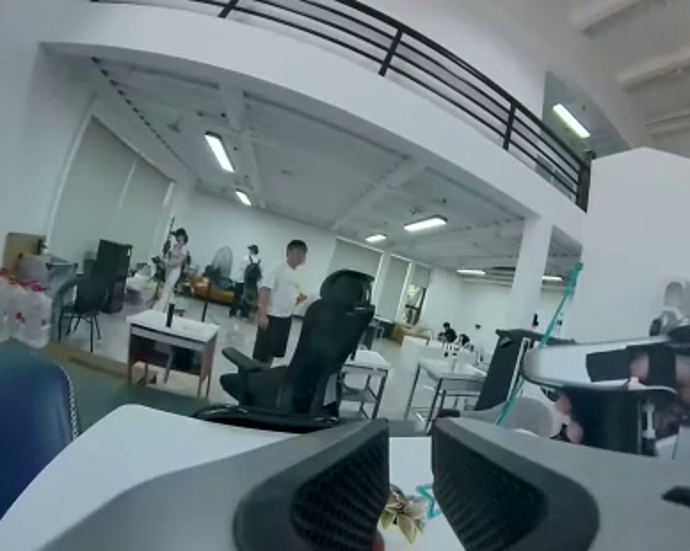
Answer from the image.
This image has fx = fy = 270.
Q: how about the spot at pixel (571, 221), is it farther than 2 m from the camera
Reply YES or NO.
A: YES
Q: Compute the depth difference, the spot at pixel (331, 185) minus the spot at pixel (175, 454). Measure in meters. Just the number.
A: 3.86
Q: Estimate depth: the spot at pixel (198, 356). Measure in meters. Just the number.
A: 2.06
